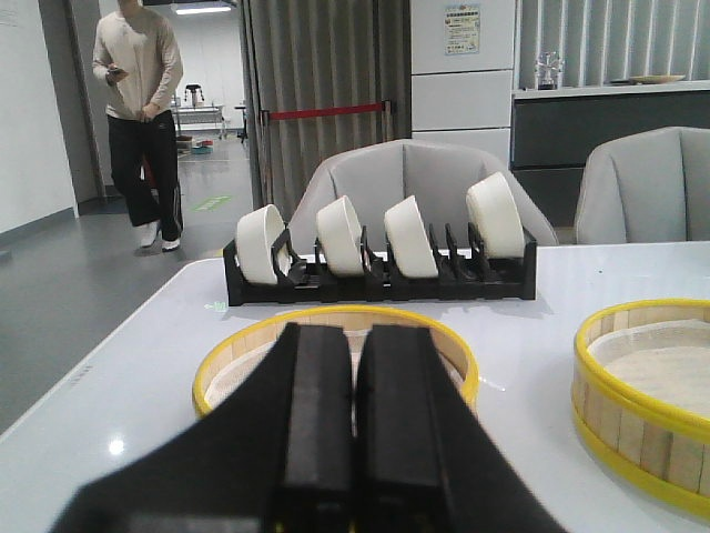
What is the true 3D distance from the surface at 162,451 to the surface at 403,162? That's roughly 104.0 centimetres.
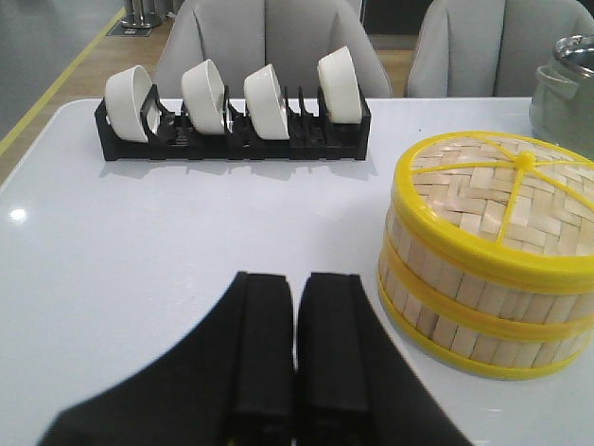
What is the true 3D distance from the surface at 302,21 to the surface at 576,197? That's roughly 72.4 centimetres.
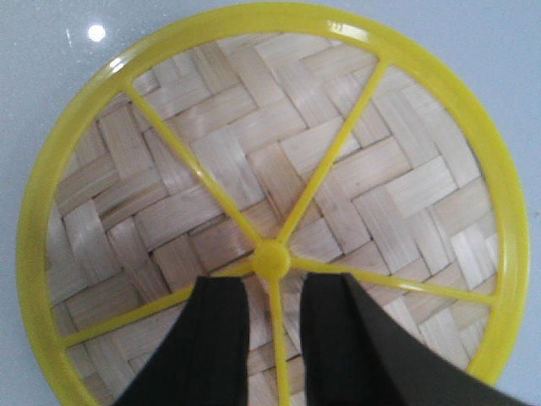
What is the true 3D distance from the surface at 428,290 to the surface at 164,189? That's roughly 11.4 centimetres.
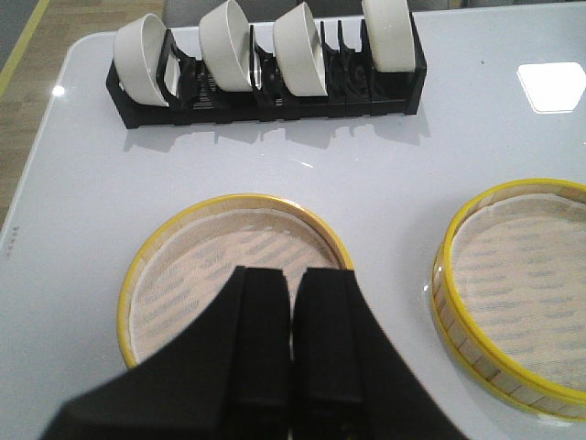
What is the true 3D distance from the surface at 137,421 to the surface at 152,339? That's roughly 43.3 centimetres.
